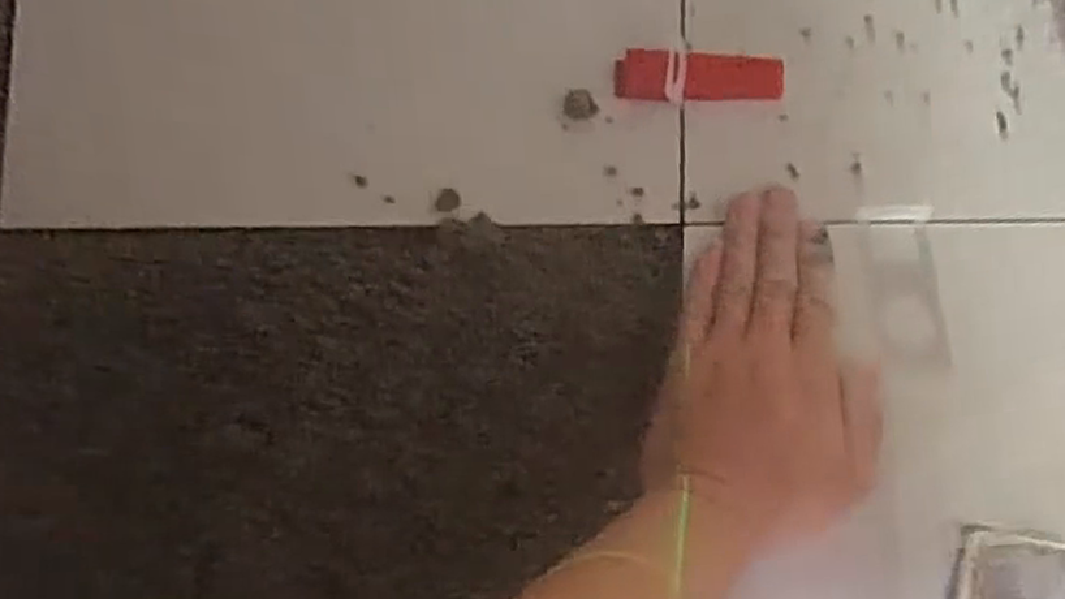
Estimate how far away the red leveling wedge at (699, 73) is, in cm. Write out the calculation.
Edge pixels: (613, 74), (785, 82)
Physical span ≈ 8.9 cm
Span in pixels = √((785 − 613)² + (82 − 74)²) = 172 px
Focal length ≈ 970 px
Distance from the camera = focal length × physical span ÷ span in pixels = 970 × 8.9 ÷ 172 = 50.2 cm
